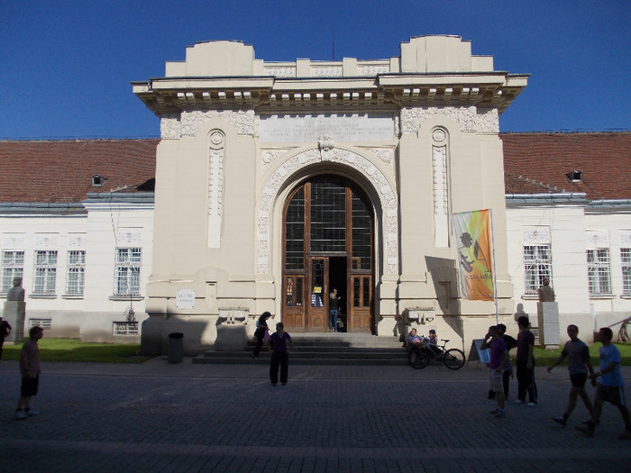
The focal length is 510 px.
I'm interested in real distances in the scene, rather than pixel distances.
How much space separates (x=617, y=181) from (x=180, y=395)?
22031mm

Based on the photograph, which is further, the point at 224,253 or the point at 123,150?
the point at 123,150

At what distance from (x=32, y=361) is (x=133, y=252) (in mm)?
13536

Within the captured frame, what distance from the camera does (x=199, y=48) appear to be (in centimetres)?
1883

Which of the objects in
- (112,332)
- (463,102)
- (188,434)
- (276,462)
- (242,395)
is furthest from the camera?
(112,332)

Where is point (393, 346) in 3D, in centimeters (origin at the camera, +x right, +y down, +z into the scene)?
(253, 357, 1639)

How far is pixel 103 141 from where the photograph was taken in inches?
1153

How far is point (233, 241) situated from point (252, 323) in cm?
299

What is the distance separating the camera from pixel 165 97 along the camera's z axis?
60.8 feet

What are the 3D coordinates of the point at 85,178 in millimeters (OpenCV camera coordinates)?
(-11767, -2947, 25812)

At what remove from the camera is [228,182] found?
18.2 metres

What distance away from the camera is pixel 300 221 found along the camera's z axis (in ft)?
63.1

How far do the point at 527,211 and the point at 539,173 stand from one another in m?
4.37

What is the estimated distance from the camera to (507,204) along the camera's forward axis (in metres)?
21.3

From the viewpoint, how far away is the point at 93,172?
26.3 meters

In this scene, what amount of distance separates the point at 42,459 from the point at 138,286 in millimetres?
15740

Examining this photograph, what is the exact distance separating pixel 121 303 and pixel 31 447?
1507cm

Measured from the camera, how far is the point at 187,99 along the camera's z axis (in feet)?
60.5

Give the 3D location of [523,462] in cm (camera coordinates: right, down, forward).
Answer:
(280, 305, 682)

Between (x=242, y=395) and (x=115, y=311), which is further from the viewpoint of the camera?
(x=115, y=311)

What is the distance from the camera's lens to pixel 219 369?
14641 mm

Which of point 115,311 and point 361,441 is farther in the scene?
point 115,311

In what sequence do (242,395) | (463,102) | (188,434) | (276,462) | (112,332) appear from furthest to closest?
1. (112,332)
2. (463,102)
3. (242,395)
4. (188,434)
5. (276,462)
